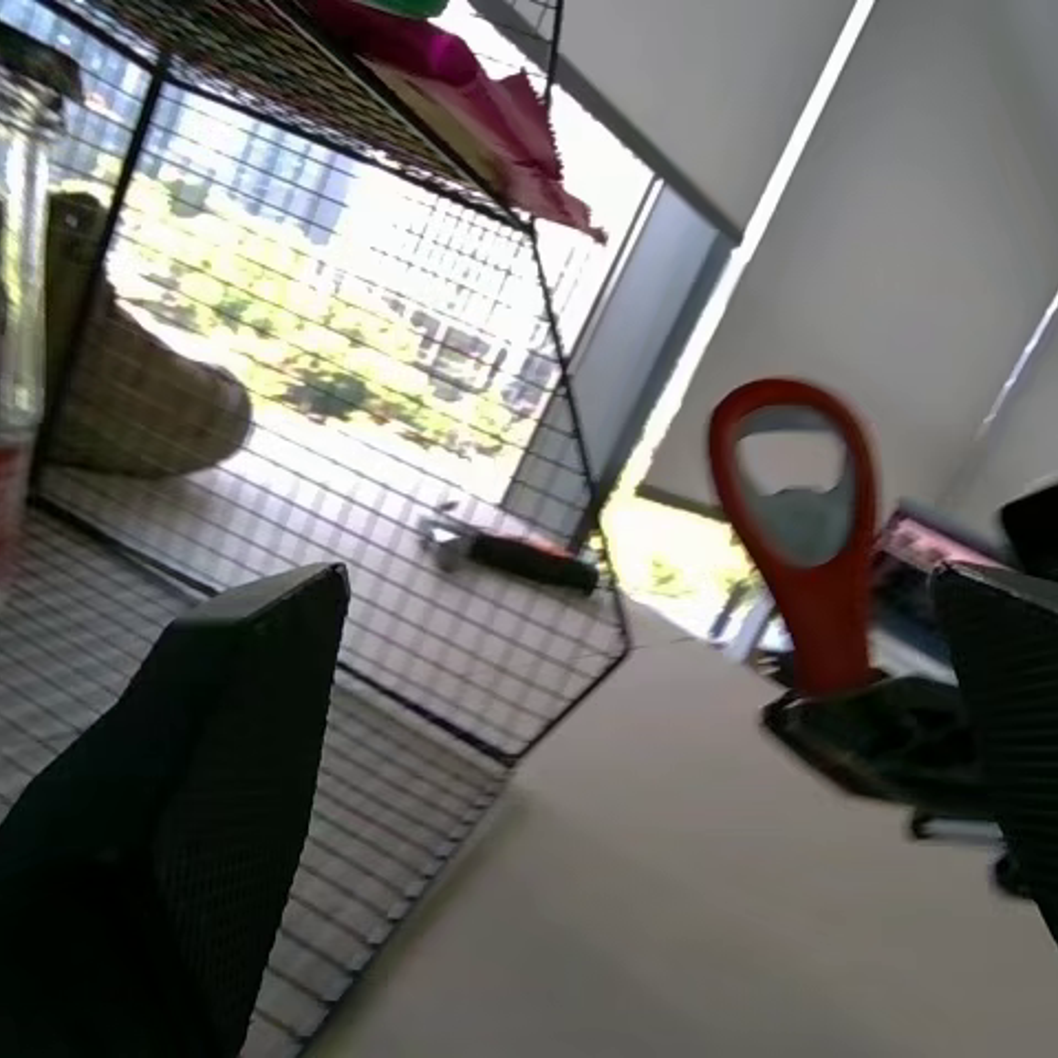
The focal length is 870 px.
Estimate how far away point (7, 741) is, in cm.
24.9
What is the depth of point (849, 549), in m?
0.185
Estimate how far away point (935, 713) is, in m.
0.177
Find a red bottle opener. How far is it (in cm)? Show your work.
Location: (807, 538)
Edge pixels: (763, 381), (864, 684)
Size in pixels = √((864 − 763)² + (684 − 381)²) = 319 px
True size ≈ 7.0 cm
Distance = focal length × true size / size in pixels = 870 × 7.0 / 319 = 19.1 cm
